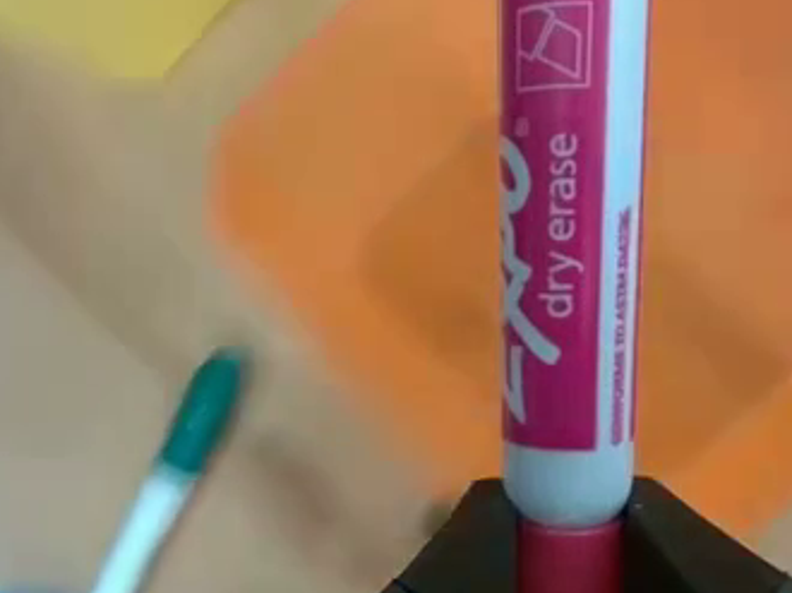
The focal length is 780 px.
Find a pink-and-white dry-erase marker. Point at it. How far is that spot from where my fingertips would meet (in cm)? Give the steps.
Where the fingertips would meet: at (578, 522), depth ≈ 10.9 cm
Pink-and-white dry-erase marker: at (570, 229), depth ≈ 8.6 cm
Ahead = object depth - fingertip depth = 8.6 - 10.9 = -2.3 cm
Right of the fingertips ≈ -0.3 cm
Down from the fingertips ≈ -3.6 cm
Straight-line distance = sqrt(ahead^2 + right^2 + down^2) = sqrt((-2.3)^2 + (-0.3)^2 + (-3.6)^2) = 4.3 cm
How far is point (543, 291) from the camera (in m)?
0.09
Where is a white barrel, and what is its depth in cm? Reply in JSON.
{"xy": [138, 550], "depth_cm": 21.7}
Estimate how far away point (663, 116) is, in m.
0.21
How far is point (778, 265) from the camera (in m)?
0.20
